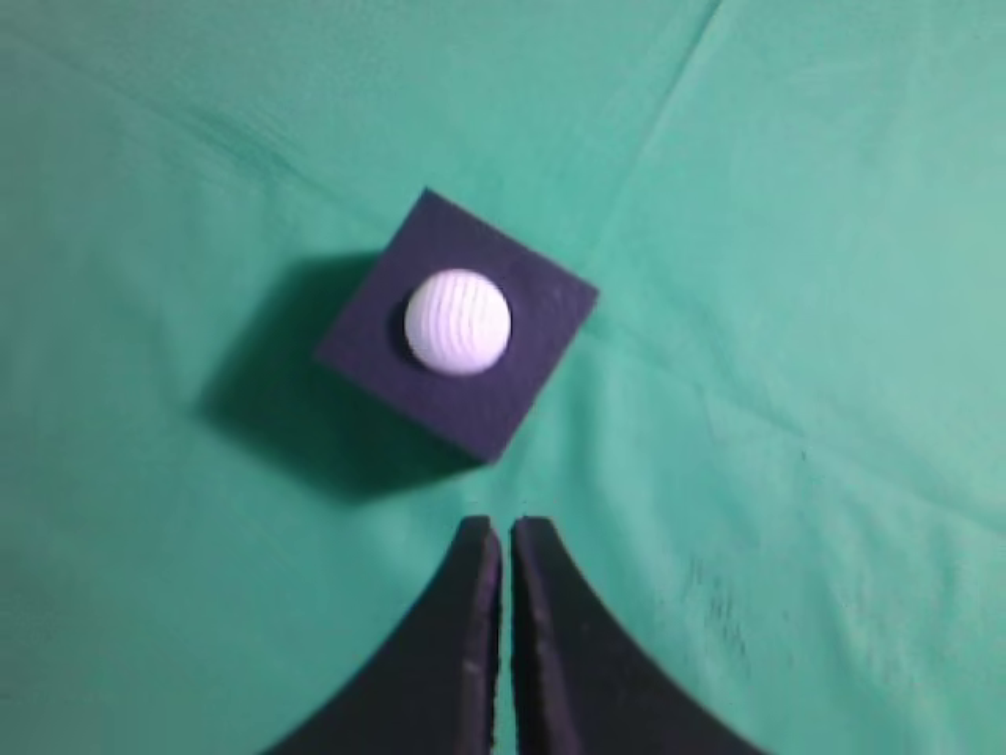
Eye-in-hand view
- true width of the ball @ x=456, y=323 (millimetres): 40
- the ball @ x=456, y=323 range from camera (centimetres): 29
